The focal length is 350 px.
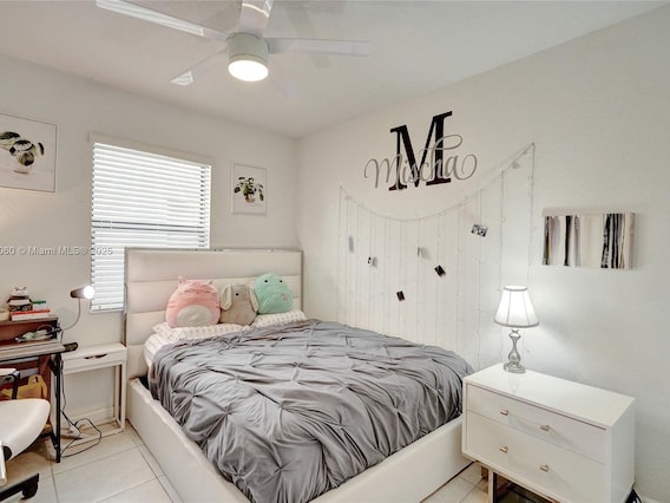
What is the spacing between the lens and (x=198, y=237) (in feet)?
11.2

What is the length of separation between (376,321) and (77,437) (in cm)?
242

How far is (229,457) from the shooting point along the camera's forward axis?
1.44 meters

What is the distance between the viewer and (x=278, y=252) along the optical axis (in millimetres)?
3813

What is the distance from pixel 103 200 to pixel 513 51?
3.18 metres

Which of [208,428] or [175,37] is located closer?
[208,428]

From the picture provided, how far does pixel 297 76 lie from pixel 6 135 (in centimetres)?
204

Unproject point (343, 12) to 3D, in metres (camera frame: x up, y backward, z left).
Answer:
(1.28, -1.88, -0.05)

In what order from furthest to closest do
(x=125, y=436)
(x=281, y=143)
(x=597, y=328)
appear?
(x=281, y=143) → (x=125, y=436) → (x=597, y=328)

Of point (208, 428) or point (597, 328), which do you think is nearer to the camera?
point (208, 428)

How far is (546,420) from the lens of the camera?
65.3 inches

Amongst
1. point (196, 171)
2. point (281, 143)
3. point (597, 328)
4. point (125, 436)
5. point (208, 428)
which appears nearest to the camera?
point (208, 428)

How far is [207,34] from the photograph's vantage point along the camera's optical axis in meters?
1.72

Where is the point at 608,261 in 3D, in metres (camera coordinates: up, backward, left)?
(-0.06, -1.94, -1.53)

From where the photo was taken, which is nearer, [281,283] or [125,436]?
[125,436]

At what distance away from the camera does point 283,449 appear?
1348 millimetres

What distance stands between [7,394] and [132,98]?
7.69ft

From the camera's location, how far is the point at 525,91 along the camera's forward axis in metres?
2.29

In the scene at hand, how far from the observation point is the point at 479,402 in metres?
1.92

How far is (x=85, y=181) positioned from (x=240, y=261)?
1.40 metres

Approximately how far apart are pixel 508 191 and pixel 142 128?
2.97 m

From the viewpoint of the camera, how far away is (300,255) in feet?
13.1

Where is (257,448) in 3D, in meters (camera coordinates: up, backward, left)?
(-0.76, -1.37, 0.30)
